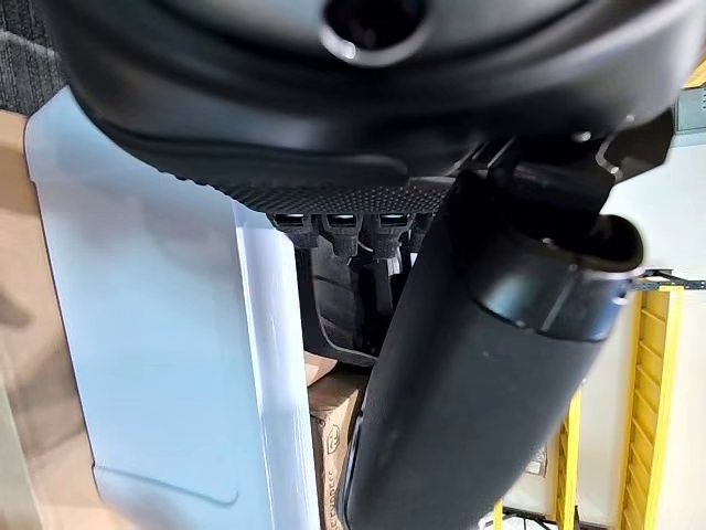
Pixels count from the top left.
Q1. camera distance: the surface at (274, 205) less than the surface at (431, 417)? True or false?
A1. false

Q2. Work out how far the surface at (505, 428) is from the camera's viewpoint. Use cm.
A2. 7.7 cm.

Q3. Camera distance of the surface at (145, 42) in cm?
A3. 4.5 cm, roughly.

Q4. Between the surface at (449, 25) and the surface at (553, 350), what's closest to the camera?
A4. The surface at (449, 25), it seems.

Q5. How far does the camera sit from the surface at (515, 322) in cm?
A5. It's 6.5 cm away.

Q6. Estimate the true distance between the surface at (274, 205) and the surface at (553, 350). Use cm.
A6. Around 8.3 cm.

